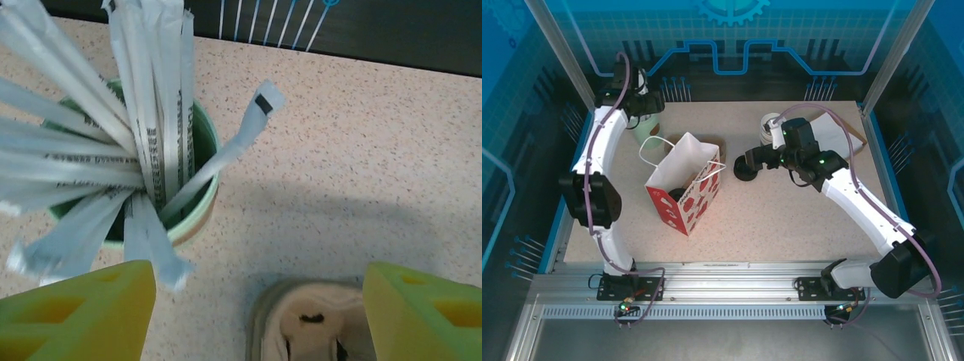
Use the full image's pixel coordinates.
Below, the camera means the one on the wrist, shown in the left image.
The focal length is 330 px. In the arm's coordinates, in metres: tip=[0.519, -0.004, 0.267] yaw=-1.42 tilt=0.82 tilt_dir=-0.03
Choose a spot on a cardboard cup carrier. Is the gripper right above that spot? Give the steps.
Cardboard cup carrier: pixel (309, 336)
Where the gripper would land: (213, 273)
Error right in the picture: about 0.074 m
Error up in the picture: about -0.047 m
Picture right, in the arm's axes = (cos(yaw), sin(yaw)) = (cos(-1.42), sin(-1.42)) = (0.150, -0.989)
Picture up, in the arm's axes = (-sin(yaw), cos(yaw)) = (0.989, 0.150)
Move = error right * picture right + error up * picture up = 0.074 * (0.150, -0.989) + (-0.047) * (0.989, 0.150) = (-0.035, -0.080) m
Goal = tip + move = (0.519, -0.004) + (-0.035, -0.080) = (0.484, -0.084) m
Length of the move = sqrt((-0.035)^2 + (-0.080)^2) = 0.087 m
Lined up (within 0.02 m)? 0.087 >= 0.02, so no
